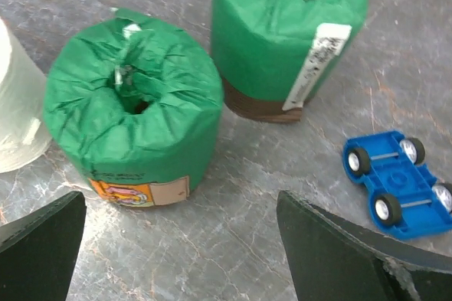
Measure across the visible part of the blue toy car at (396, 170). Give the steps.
True size ≈ 9.6 cm
Opposite edges: (376, 134), (433, 234)
Size in the image = √((433 − 376)² + (234 − 134)²) = 115 px
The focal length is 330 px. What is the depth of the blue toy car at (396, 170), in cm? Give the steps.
Depth = focal length × true size / size in the image = 330 × 9.6 / 115 = 27.5 cm
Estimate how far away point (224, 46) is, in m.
0.27
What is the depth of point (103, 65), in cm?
21.4
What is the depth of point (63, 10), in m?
0.37
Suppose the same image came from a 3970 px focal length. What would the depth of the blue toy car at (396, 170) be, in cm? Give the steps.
Depth = focal length × true size / size in the image = 3970 × 9.6 / 115 = 331.4 cm
